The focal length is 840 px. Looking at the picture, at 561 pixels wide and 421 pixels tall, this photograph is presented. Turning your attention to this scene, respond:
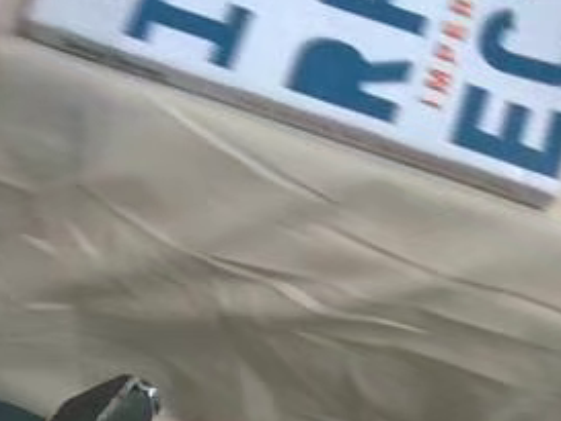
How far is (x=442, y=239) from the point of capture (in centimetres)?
29.8

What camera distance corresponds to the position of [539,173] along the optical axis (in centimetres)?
29.3

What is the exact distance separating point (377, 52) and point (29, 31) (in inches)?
4.74

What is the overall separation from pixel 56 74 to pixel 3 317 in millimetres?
117

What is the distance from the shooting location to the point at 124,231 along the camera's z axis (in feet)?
1.04

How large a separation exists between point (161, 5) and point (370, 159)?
91mm

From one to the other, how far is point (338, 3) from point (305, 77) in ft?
0.11

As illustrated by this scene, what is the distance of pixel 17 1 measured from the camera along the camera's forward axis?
0.31 metres

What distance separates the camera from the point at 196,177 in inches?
11.88

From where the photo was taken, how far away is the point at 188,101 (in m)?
0.30

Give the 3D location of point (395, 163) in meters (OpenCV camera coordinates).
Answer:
(0.041, -0.016, 0.299)

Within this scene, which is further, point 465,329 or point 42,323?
point 42,323

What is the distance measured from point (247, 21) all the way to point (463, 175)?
3.69 inches

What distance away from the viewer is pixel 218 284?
32.0cm

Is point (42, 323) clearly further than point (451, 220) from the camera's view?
Yes

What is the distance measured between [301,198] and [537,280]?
0.09m

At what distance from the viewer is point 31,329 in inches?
14.20

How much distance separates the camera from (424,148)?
0.29 m

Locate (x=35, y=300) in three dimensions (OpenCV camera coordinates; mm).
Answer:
(-100, 37, 347)

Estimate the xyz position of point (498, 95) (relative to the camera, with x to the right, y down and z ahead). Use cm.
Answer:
(7.7, -4.0, 30.2)
